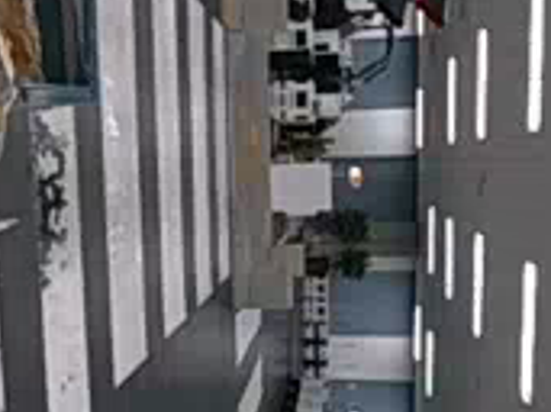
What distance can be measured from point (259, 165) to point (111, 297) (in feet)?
14.88

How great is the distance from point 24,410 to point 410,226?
39.441 feet

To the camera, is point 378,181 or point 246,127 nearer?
point 246,127

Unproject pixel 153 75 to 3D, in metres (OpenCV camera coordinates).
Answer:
(-0.703, -0.738, 3.977)

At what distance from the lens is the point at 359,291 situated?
1394.0cm

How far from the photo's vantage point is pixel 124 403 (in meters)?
3.32

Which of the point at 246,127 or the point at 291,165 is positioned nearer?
the point at 246,127

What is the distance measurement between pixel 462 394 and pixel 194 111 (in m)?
6.08

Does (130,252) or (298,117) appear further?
(298,117)

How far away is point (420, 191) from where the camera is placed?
13674 mm

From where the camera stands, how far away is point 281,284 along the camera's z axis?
689.0 cm

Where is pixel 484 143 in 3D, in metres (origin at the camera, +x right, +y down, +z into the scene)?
(2.375, -0.707, 8.430)

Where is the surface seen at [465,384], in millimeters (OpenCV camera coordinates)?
(2422, 2319, 9173)

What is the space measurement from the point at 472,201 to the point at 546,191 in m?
3.11

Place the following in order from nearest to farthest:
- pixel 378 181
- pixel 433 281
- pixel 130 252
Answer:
pixel 130 252, pixel 433 281, pixel 378 181

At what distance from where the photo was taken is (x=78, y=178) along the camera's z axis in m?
2.82

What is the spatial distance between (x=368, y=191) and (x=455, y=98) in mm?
3864

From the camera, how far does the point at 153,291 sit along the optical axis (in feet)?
12.73

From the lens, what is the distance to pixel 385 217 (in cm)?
1385.2

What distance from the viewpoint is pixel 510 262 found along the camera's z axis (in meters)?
7.06

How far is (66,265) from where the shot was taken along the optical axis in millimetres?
2639

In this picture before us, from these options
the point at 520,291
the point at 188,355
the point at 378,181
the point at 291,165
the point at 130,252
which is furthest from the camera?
the point at 378,181

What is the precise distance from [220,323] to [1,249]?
3.95 meters
